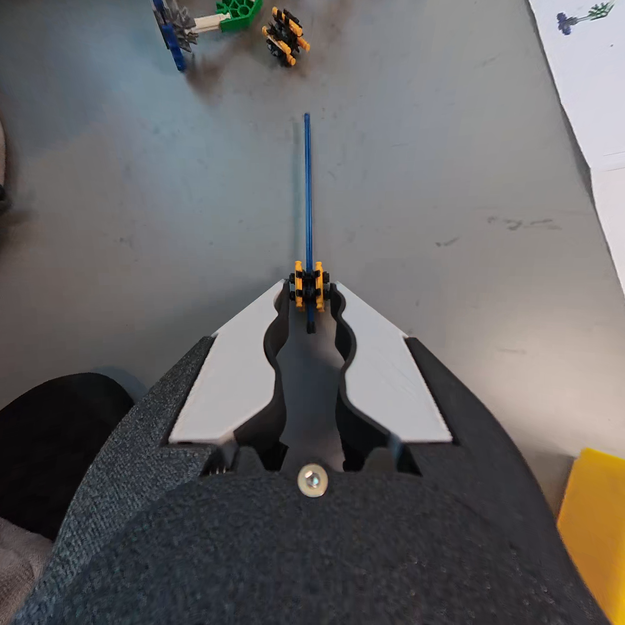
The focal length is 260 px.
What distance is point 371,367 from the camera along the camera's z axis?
0.083m

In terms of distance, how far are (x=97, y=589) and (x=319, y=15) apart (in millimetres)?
292

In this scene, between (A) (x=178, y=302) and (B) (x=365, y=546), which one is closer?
(B) (x=365, y=546)

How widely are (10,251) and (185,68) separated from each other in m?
0.186

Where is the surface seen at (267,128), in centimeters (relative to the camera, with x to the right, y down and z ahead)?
(-3.1, -12.5, 17.9)

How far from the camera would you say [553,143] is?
6.02 inches

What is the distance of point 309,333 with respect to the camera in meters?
0.147

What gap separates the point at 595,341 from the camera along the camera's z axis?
137 mm

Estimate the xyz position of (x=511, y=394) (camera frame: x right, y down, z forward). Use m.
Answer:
(0.106, 0.043, 0.139)

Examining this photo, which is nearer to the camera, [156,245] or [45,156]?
[156,245]

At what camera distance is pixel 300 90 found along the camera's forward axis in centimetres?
17.9

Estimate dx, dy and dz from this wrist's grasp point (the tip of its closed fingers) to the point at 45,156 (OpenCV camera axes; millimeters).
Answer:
(-203, -104, 47)

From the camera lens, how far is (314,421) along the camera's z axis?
15.0cm

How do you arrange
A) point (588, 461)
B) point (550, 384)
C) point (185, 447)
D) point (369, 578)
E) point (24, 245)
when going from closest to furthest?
point (369, 578) < point (185, 447) < point (588, 461) < point (550, 384) < point (24, 245)

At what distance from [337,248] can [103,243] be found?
163 millimetres

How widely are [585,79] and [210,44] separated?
0.247m

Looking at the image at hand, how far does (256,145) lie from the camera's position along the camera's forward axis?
0.584 feet

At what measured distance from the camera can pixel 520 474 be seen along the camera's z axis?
5.7cm

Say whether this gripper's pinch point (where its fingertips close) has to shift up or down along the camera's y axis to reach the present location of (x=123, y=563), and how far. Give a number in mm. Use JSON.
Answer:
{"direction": "down", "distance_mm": 54}

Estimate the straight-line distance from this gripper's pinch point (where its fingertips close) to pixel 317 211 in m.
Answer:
0.052

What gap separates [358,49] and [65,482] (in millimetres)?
317

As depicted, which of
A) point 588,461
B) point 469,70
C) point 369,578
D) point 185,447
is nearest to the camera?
point 369,578

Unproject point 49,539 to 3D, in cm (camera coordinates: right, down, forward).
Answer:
(-13.9, 12.0, 13.9)

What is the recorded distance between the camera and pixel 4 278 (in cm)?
19.0

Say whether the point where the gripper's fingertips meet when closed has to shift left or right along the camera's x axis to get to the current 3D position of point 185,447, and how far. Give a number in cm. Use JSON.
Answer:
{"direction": "left", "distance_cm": 3.0}

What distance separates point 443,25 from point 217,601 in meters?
0.284

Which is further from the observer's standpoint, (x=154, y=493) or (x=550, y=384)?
(x=550, y=384)
